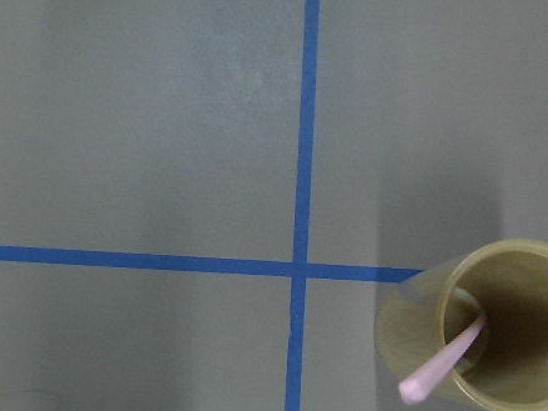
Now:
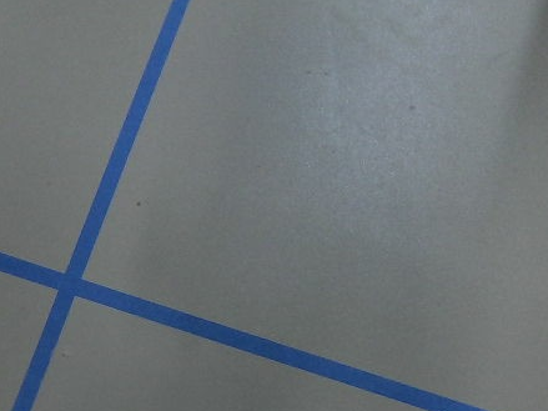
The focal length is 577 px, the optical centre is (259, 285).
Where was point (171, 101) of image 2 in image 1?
out of view
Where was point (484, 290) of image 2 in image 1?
[49, 153]
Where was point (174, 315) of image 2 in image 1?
out of view
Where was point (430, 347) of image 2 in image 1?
[12, 211]
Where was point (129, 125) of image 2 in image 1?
out of view
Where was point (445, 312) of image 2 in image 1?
[19, 179]
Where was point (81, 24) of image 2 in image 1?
out of view
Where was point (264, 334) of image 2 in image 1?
out of view
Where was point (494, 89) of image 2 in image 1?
out of view
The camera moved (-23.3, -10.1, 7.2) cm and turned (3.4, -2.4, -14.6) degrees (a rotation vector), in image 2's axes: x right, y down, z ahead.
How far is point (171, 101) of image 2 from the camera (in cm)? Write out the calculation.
In image 1: out of view, so can't triangulate
Depth ≈ 34.8 cm
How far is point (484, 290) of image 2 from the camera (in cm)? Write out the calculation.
In image 1: (49, 153)
Lens distortion: small
Without the rotation = (49, 153) rotated by (-3.4, 2.4, 14.6) degrees = (113, 146)
Disparity in x = 113 − 484 = -371 px
Pixels from centre = 113 − 259 = -146 px
Depth = (focal length × move right − pixels from centre × move ahead) / disparity = (577 × (-23.3) − (-146) × 7.2) / (-371) = (-13444.1 − (-1051.2)) / (-371) = -12392.9 / (-371) = 33.4 cm
